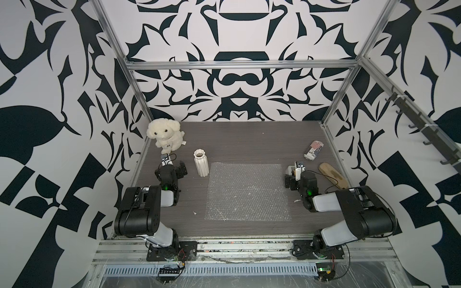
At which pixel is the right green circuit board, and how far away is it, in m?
(326, 270), 0.713 m
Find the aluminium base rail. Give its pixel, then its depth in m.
(209, 257), 0.742 m
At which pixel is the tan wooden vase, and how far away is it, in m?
(331, 174), 0.949 m
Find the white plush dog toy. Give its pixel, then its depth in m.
(167, 134), 0.948 m
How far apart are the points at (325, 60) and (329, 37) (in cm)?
12.9
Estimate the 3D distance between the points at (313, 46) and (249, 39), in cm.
32.2
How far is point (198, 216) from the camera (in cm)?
85.1
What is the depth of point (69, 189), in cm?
62.9
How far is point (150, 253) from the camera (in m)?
0.75
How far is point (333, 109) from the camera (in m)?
1.17
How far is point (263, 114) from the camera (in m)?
1.23
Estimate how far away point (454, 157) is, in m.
0.51
